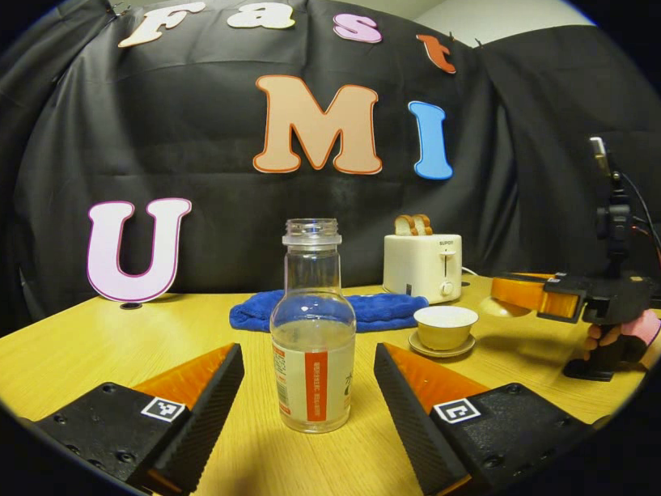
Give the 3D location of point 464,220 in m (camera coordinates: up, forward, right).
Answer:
(0.096, 0.760, 0.438)

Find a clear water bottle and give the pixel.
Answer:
(312, 328)

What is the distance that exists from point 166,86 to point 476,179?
3.381 ft

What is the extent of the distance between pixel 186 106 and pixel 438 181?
77.4 cm

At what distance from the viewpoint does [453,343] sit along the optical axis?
0.886ft

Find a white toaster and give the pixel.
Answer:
(424, 267)

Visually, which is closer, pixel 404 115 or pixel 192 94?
pixel 192 94

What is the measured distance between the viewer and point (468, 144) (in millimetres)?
741

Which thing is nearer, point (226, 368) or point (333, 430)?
point (226, 368)

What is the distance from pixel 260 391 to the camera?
22.3 centimetres

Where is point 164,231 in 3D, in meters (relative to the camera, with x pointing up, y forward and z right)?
(0.040, 0.523, -0.392)

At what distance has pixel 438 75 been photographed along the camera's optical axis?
69.2 cm

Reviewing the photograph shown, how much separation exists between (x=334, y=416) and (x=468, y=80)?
3.950 feet

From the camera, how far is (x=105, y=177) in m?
0.47

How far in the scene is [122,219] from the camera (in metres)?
0.49

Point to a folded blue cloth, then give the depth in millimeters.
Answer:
(377, 310), 406 millimeters

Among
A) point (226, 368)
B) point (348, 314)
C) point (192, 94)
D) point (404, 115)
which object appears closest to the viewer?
point (226, 368)

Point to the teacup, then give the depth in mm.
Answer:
(446, 325), 290 mm

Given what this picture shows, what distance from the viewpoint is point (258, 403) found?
20.1 centimetres

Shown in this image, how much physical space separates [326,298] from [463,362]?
0.750 feet

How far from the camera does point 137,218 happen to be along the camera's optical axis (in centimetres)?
51.7
